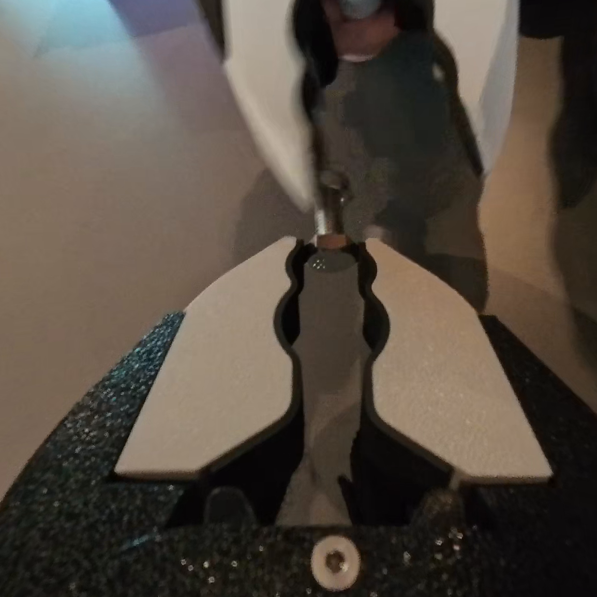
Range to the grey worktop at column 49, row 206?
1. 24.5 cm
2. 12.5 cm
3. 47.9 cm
1
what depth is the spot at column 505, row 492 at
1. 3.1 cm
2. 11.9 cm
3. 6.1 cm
3
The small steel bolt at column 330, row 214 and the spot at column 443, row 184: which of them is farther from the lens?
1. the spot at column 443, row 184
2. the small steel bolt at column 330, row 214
1
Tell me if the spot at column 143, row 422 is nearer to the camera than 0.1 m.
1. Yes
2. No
1
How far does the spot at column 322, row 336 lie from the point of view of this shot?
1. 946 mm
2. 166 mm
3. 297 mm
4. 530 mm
2
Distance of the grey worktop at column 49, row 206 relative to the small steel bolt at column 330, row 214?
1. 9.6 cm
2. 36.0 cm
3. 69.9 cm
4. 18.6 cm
4
